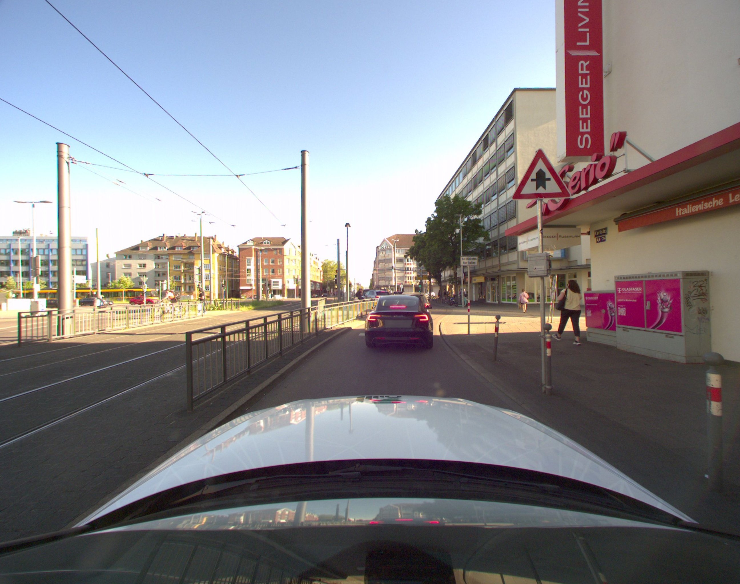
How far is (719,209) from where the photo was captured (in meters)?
5.01

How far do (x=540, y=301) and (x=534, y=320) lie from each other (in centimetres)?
1108

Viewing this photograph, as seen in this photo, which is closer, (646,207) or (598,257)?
(646,207)

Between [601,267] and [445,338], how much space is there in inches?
184

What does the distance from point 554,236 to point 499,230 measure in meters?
22.9

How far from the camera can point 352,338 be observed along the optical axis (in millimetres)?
8991

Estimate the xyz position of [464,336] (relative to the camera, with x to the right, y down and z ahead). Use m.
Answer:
(2.90, 1.48, 8.99)

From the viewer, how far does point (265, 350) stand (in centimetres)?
536

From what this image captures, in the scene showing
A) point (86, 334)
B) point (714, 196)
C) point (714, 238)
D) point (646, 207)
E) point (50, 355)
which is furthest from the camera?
point (86, 334)

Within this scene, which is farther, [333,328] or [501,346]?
[333,328]

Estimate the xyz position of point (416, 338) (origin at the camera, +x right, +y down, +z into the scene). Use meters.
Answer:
(1.02, 1.17, 6.92)

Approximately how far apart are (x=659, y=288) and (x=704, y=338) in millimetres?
1091

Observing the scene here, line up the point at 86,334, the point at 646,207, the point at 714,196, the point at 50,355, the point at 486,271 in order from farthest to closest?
the point at 486,271 → the point at 86,334 → the point at 50,355 → the point at 646,207 → the point at 714,196

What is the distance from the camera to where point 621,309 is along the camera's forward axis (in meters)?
6.44

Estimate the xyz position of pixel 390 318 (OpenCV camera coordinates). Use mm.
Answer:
(378, 692, 6965)

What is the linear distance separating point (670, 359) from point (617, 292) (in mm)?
1694

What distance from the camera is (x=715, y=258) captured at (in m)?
5.10

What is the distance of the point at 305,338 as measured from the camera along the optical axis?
787cm

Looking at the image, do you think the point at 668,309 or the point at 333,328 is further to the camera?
the point at 333,328

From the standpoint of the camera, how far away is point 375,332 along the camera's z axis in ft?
23.3

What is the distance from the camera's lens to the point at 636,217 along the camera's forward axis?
20.2ft

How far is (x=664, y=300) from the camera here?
5.51 m

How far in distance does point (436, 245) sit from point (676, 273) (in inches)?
919
